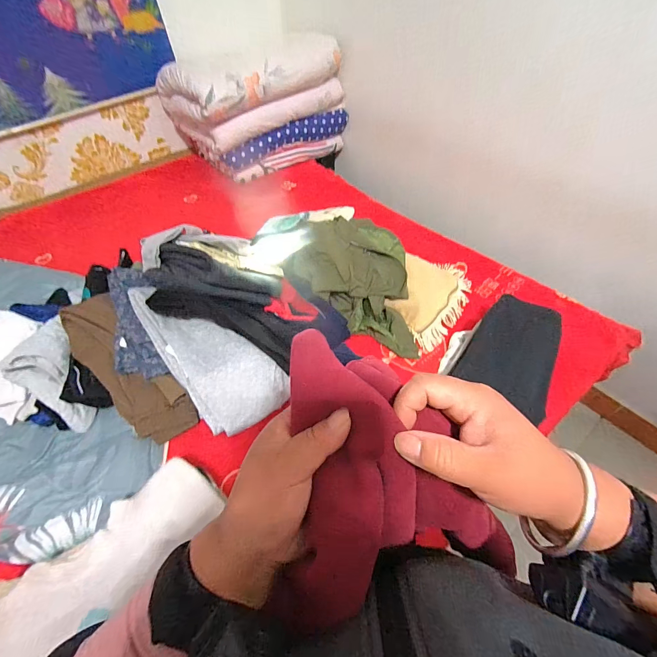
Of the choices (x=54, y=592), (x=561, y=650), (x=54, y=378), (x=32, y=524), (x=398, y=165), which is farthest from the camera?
(x=398, y=165)

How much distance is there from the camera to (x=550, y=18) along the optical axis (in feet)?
3.63

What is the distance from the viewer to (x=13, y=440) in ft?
2.58

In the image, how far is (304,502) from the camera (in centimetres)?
20.5

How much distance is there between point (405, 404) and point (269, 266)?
75.4cm

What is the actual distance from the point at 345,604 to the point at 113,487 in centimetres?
67.1

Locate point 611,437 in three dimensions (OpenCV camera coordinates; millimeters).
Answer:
(1183, 456, 1419)

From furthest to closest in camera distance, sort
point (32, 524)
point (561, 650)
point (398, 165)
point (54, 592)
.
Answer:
1. point (398, 165)
2. point (32, 524)
3. point (54, 592)
4. point (561, 650)

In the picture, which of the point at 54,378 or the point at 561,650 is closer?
the point at 561,650

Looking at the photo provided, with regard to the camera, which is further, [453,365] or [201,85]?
[201,85]

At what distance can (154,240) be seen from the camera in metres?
0.89

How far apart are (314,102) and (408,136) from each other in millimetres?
551

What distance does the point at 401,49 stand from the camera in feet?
4.97

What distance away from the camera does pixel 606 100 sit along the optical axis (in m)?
1.14

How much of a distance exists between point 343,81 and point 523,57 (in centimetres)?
83.5

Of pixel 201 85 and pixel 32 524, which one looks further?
pixel 201 85

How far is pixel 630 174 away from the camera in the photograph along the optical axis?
118.7 cm

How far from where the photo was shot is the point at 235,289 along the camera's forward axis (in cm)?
80.2

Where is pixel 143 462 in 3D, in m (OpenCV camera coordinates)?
(-0.398, 0.289, 0.730)

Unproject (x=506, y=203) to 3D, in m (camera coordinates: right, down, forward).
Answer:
(0.874, -0.614, 1.663)

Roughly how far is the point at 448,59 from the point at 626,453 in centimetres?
181.3

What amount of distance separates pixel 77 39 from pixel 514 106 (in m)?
1.73

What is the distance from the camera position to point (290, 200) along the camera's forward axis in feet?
4.91
